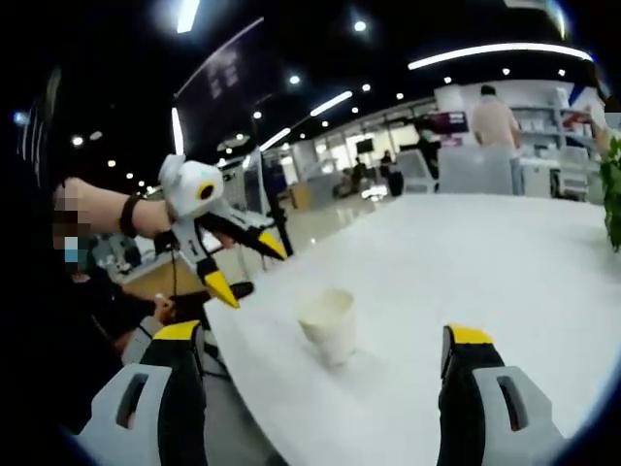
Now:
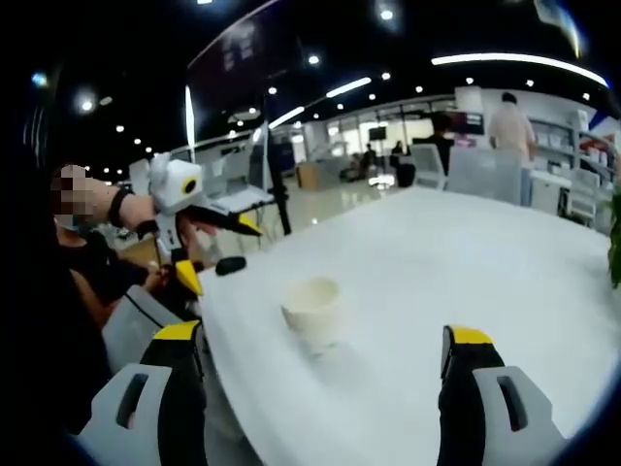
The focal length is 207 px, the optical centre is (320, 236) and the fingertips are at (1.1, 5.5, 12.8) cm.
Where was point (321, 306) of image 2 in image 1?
[338, 316]
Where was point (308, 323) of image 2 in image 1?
[327, 334]
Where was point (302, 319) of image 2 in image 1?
[320, 330]
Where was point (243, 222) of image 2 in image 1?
[261, 239]
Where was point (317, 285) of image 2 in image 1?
[333, 297]
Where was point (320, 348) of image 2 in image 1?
[341, 356]
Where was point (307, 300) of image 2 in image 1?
[324, 311]
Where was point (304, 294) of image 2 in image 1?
[320, 306]
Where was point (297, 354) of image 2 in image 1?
[317, 366]
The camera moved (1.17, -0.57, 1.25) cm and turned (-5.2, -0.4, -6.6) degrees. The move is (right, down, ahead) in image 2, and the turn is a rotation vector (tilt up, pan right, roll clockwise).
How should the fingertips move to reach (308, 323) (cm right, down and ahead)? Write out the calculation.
Match in image 1: (327, 334)
Lens distortion: too large to triangulate
Depth by eye ≈ 21.4 cm
Right of the camera ≈ -1.4 cm
Down from the camera ≈ 9.7 cm
Offset = (right, down, depth) − fingertips = (-1.4, 9.7, 21.4) − (1.1, 5.5, 12.8) = (-2.5, 4.2, 8.6) cm
Between the fingers? no
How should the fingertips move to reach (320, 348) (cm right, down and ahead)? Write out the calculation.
Match in image 1: (341, 356)
Lens distortion: too large to triangulate
Depth by eye ≈ 24.1 cm
Right of the camera ≈ 0.0 cm
Down from the camera ≈ 14.5 cm
Offset = (right, down, depth) − fingertips = (0.0, 14.5, 24.1) − (1.1, 5.5, 12.8) = (-1.1, 9.0, 11.3) cm
Between the fingers? no
